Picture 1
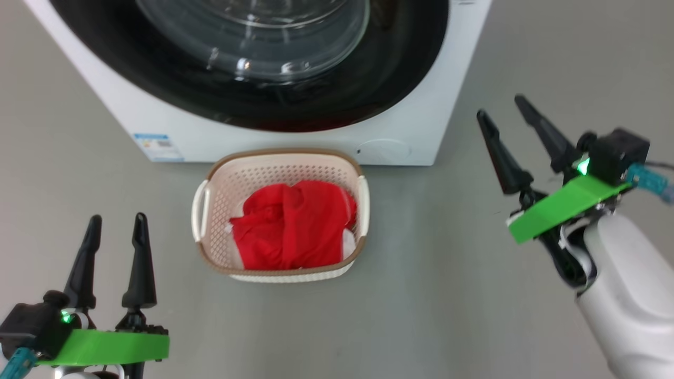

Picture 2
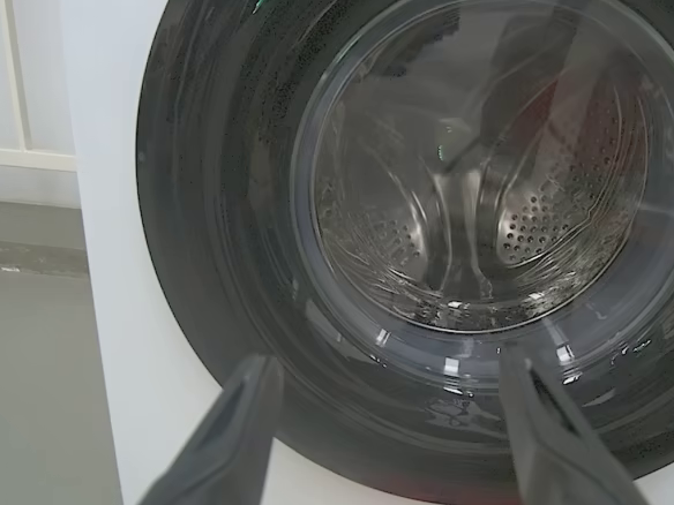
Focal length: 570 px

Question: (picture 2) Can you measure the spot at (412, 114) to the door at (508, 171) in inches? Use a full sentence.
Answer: Measured point to point, the spot at (412, 114) and the door at (508, 171) are 3.1 inches apart.

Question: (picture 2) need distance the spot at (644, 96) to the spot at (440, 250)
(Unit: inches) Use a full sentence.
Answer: A string stretched from the spot at (644, 96) to the spot at (440, 250) would measure 7.0 inches.

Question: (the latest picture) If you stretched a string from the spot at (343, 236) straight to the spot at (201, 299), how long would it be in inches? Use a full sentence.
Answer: The direct distance between the spot at (343, 236) and the spot at (201, 299) works out to 4.2 inches.

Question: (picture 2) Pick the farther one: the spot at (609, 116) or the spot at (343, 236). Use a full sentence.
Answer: Depth comparison of the spot at (609, 116) and the spot at (343, 236): the farther is the spot at (343, 236).

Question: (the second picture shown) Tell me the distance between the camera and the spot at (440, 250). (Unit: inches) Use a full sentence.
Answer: In camera coordinates, the spot at (440, 250) has a depth of 16.7 inches.

